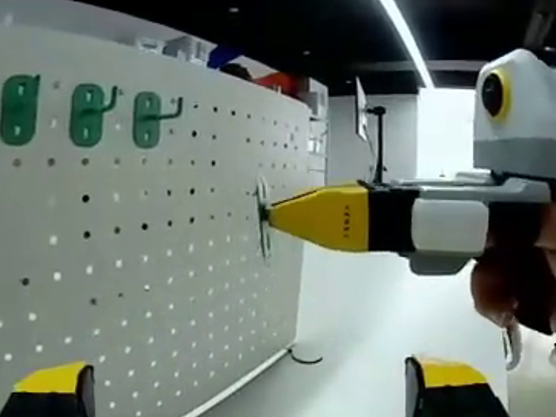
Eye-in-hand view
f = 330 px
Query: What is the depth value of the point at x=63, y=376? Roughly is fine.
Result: About 8 centimetres.
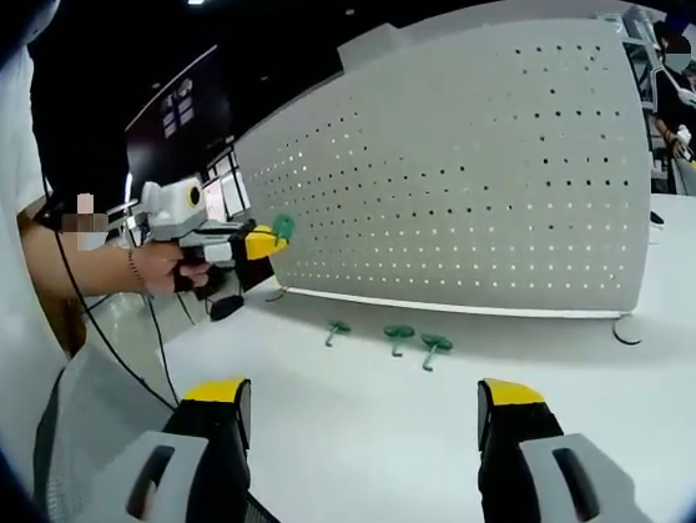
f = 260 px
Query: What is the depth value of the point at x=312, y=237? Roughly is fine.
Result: About 49 centimetres.
